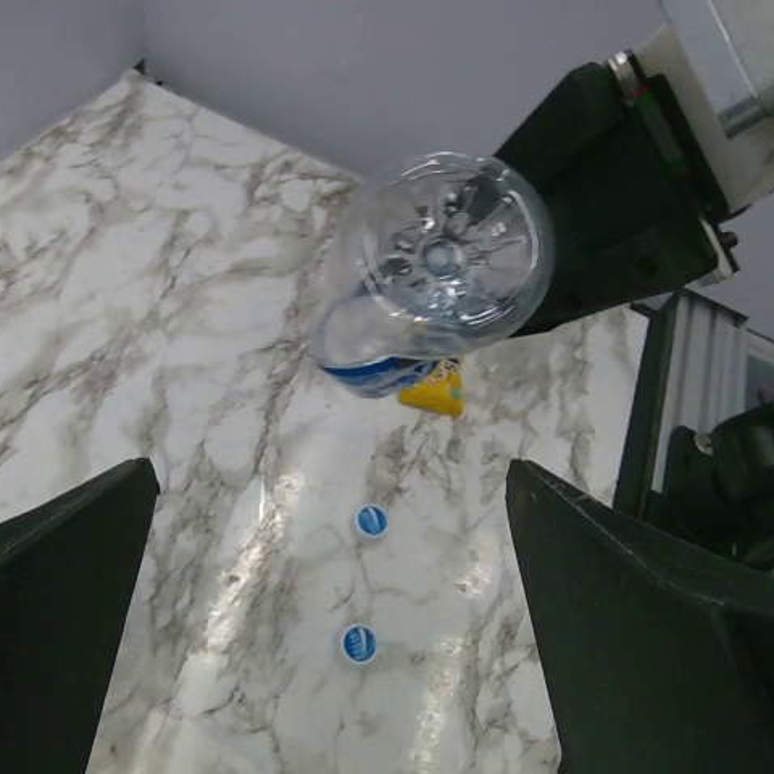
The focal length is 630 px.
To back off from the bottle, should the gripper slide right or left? Left.
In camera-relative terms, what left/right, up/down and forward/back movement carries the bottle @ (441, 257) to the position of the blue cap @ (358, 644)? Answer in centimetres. 2.1 cm left, 22.0 cm down and 27.6 cm forward.
